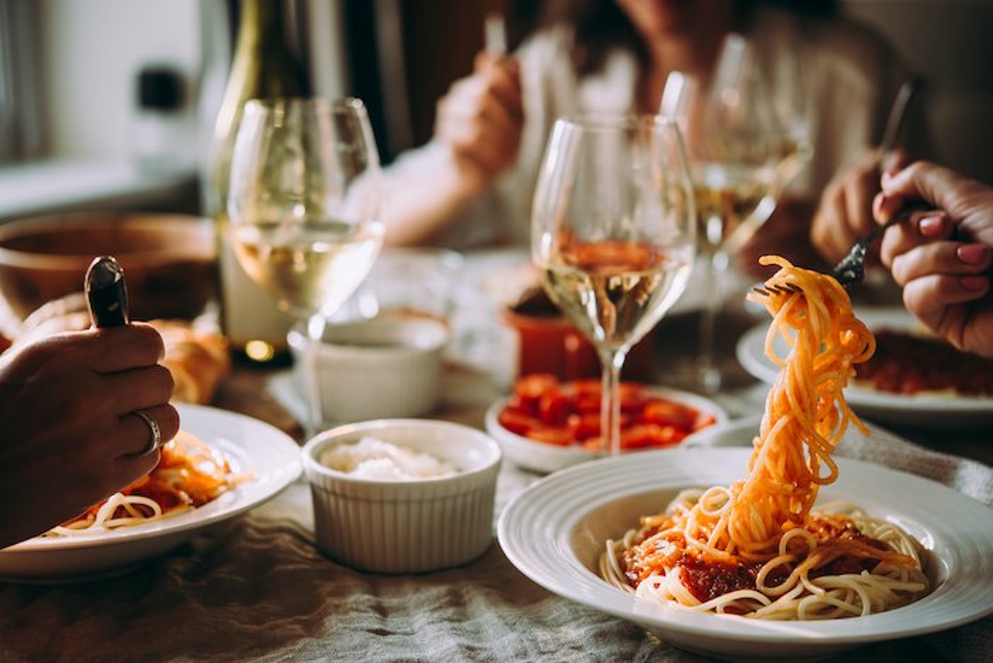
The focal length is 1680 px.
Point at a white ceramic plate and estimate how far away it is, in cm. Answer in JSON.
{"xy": [579, 455], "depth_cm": 96.7}
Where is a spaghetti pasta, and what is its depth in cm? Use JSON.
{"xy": [782, 491], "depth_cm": 81.5}
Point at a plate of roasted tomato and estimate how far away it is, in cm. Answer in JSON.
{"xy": [575, 419], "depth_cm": 102.2}
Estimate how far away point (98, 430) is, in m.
0.789
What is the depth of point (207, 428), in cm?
96.5
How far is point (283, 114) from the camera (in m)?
1.004
